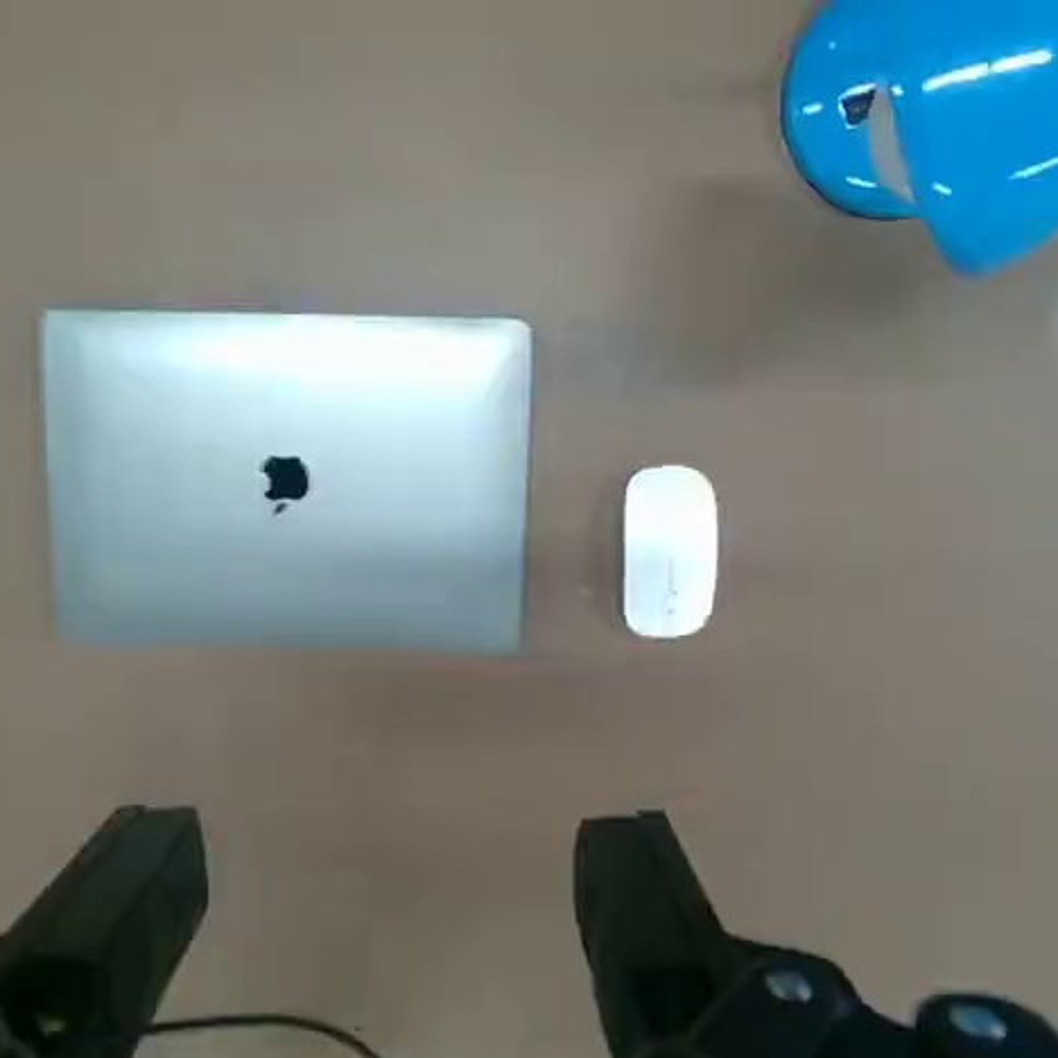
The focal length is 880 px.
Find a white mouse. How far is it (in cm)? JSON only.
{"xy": [668, 552], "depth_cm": 55.8}
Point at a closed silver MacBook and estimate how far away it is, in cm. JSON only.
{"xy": [288, 480], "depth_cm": 55.8}
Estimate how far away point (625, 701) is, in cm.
58.9
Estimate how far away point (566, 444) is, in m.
0.562
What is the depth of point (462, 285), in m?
0.545
